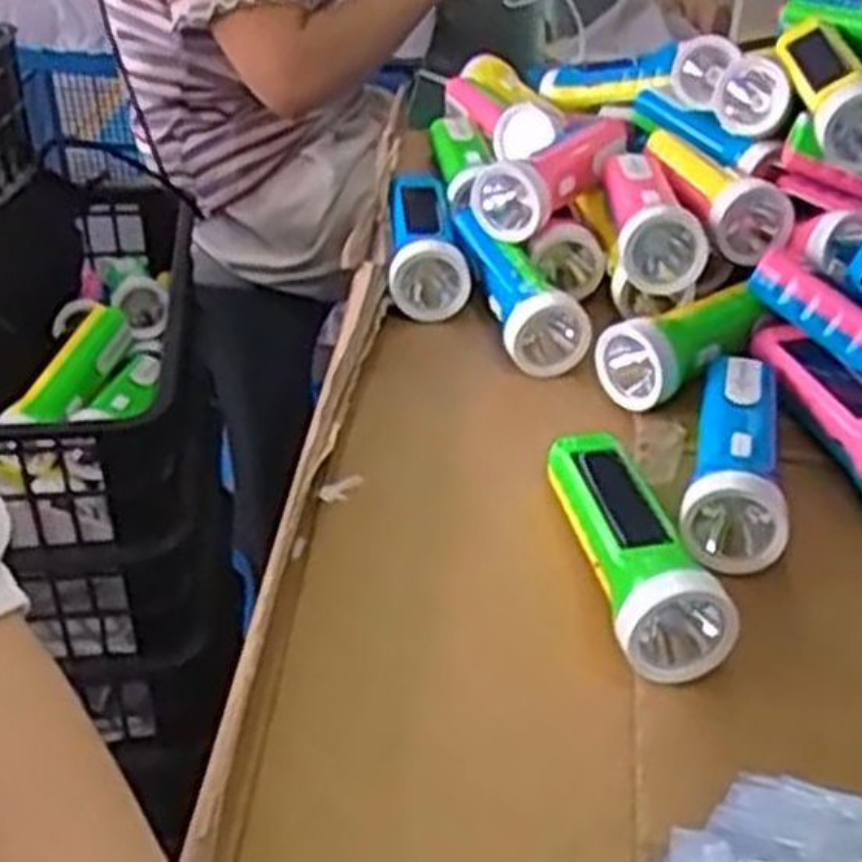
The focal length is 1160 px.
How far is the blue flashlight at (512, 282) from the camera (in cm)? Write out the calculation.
Edges: (467, 206), (553, 377)
Physical span: about 13.1 cm
Apparent span = sqrt((553 - 467)^2 + (377 - 206)^2) = 191 px
Distance = focal length * physical span / apparent span = 1160 * 13.1 / 191 = 79.6 cm
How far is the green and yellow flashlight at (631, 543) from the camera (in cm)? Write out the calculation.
Edges: (555, 438), (706, 675)
Physical span: about 14.2 cm
Apparent span = sqrt((706 - 555)^2 + (675 - 438)^2) = 281 px
Distance = focal length * physical span / apparent span = 1160 * 14.2 / 281 = 58.6 cm
